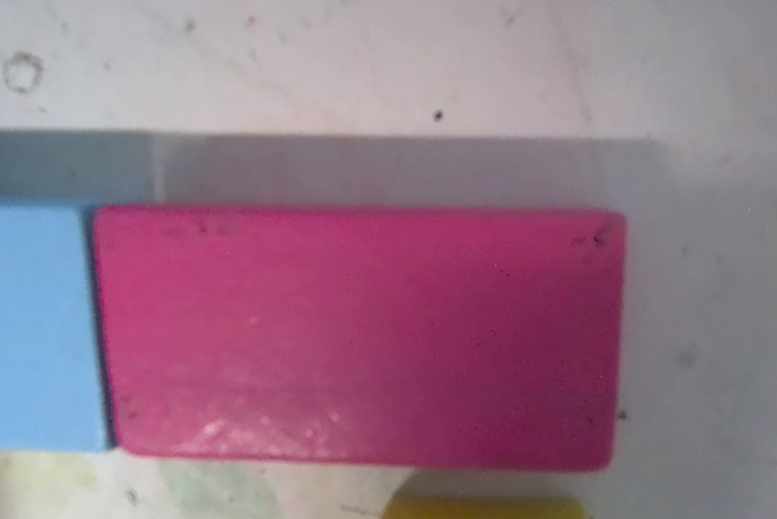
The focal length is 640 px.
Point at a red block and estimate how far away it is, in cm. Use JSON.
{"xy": [363, 336], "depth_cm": 7.2}
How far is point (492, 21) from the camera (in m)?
0.079
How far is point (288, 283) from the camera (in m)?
0.072
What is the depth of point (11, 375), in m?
0.075
